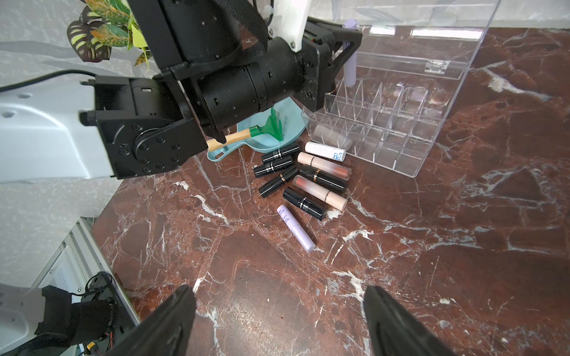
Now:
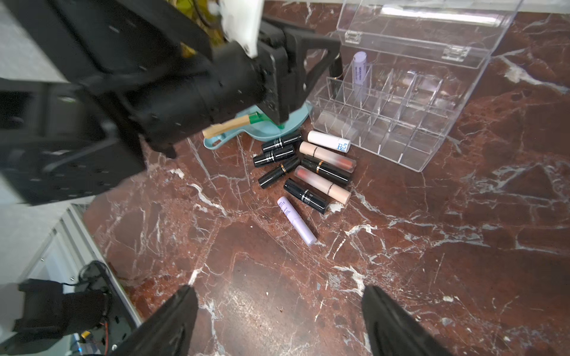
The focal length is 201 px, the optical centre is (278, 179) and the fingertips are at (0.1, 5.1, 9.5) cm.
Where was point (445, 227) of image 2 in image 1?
[439, 230]
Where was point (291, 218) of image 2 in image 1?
[291, 225]
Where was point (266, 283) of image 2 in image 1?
[267, 290]
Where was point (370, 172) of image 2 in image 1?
[365, 179]
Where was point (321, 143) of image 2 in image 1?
[318, 153]
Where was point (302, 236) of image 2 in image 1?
[301, 242]
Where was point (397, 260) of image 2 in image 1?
[394, 263]
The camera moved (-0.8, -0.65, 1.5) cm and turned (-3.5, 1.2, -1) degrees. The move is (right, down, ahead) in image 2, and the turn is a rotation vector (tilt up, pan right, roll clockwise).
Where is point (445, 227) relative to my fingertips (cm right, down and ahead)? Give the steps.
Same point in image 1: (439, 230)
Lens distortion: small
With the camera's turn undone = (439, 230) rotated by (3.5, -1.2, 1) degrees = (429, 219)
Parallax in x = 429 − 445 = -16 px
Pixels from centre = 429 − 278 = 151 px
Depth = (focal length × move right − pixels from centre × move ahead) / parallax = (201 × (-0.8) − 151 × 1.5) / (-16) = (-160.8 − 226.5) / (-16) = -387.3 / (-16) = 24.2 cm
Right of the camera ≈ 20.2 cm
Down from the camera ≈ 5.4 cm
From the fingertips = (right, down, depth) − fingertips = (20.2, 5.4, 24.2) − (0.1, 5.1, 9.5) = (20.1, 0.3, 14.7) cm
Between the fingers? no
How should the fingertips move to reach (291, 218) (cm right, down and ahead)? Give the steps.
Same point in image 1: (291, 225)
Lens distortion: small
With the camera's turn undone = (291, 225) rotated by (3.5, -1.2, 1) degrees = (286, 212)
Parallax in y = 212 − 218 = -6 px, too small to triangulate
Depth ≈ 30.7 cm
Right of the camera ≈ 2.1 cm
Down from the camera ≈ 5.6 cm
From the fingertips = (right, down, depth) − fingertips = (2.1, 5.6, 30.7) − (0.1, 5.1, 9.5) = (2.0, 0.5, 21.2) cm
Between the fingers? no
